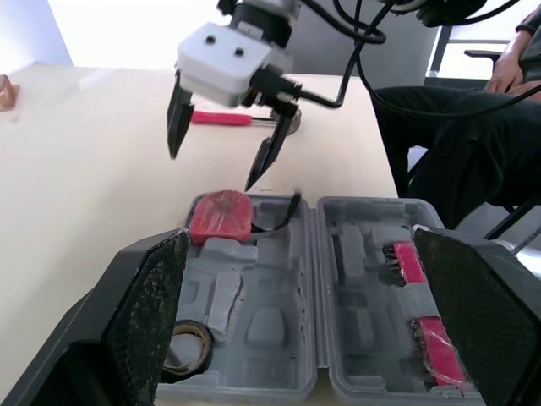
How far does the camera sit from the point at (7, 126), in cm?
Looks like 54.6cm.

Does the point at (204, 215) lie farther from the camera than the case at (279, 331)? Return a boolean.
true

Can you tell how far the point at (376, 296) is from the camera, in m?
It's 0.260m away.

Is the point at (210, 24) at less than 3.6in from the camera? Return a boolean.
false

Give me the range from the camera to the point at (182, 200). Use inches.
14.8in from the camera.

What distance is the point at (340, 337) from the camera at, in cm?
It's 23.6cm away.

